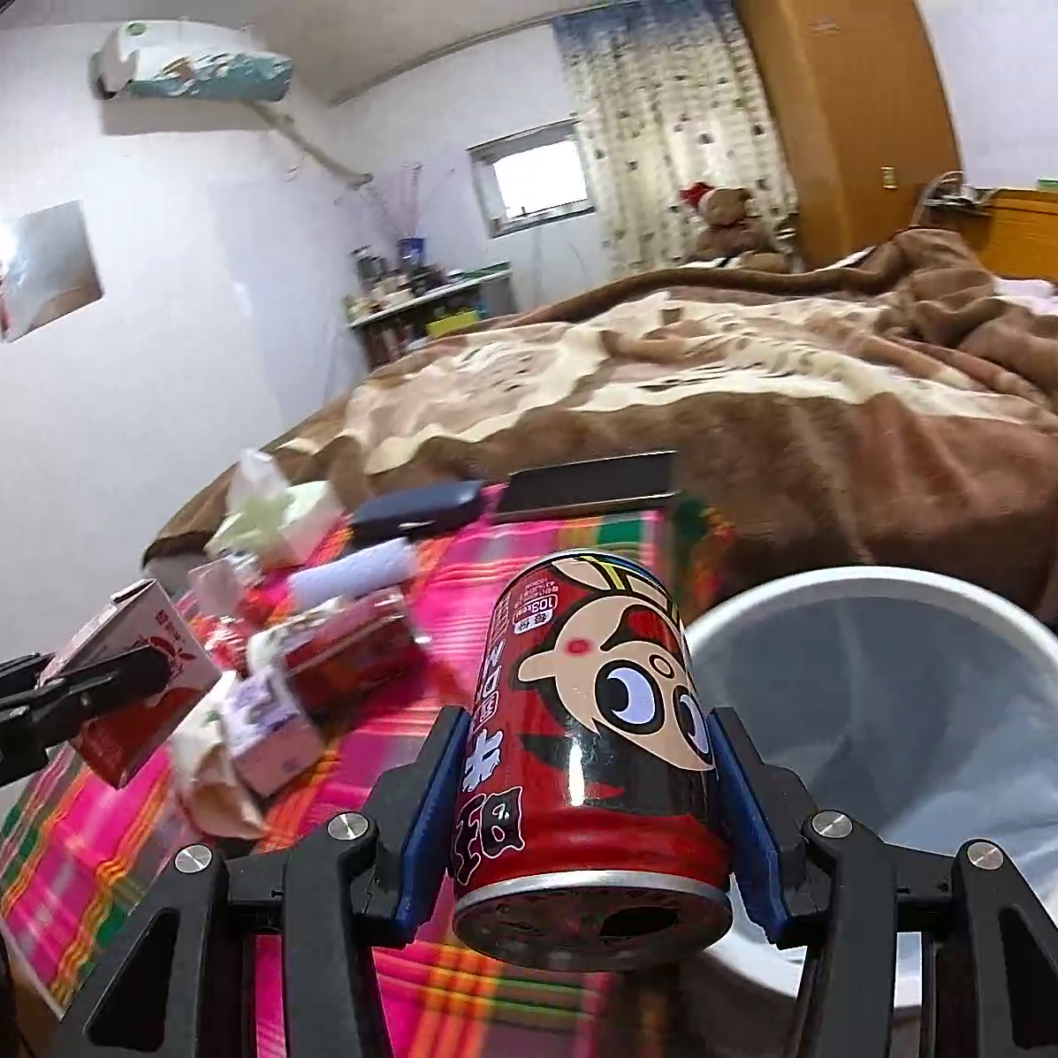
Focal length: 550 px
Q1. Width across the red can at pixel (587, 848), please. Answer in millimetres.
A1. ~46 mm

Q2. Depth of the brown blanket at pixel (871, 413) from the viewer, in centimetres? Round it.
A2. ~56 cm

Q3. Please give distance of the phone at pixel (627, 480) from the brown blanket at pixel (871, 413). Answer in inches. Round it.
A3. ~14 in

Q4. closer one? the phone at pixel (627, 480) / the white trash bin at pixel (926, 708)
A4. the white trash bin

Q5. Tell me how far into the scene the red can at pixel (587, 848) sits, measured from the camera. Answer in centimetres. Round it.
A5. ~8 cm

